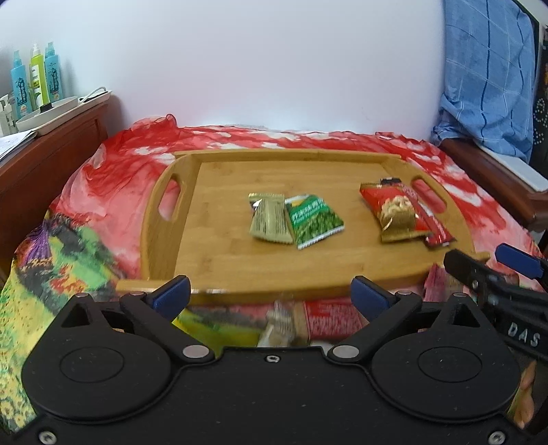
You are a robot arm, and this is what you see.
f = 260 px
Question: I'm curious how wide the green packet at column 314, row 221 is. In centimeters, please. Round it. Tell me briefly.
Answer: The estimated width of the green packet at column 314, row 221 is 4 centimeters.

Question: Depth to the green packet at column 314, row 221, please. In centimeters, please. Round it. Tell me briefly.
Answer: The z-distance from the camera to the green packet at column 314, row 221 is 24 centimeters.

